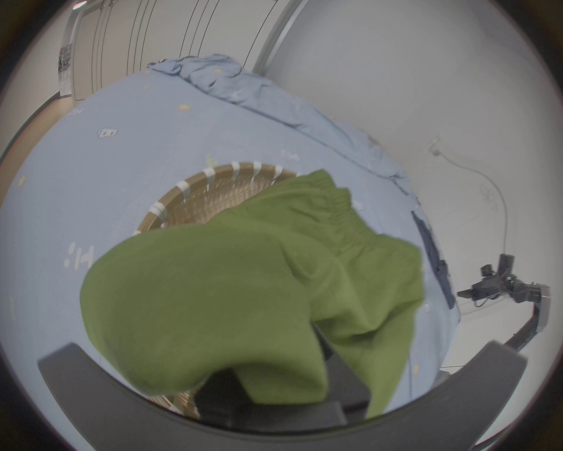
Input: Report the depth value at the surface at 405,163. A rough figure will do.
Output: 122 cm
Input: Let me check the distance from the surface at 281,189 to the surface at 162,169. A rough figure will do.
Output: 19 cm
Input: From the camera, how far is the surface at 281,189? A rough figure will do.
Output: 18 cm
Input: State how much farther from the camera the surface at 235,143 is than the surface at 162,169. A rough figure will do.
Output: 10 cm
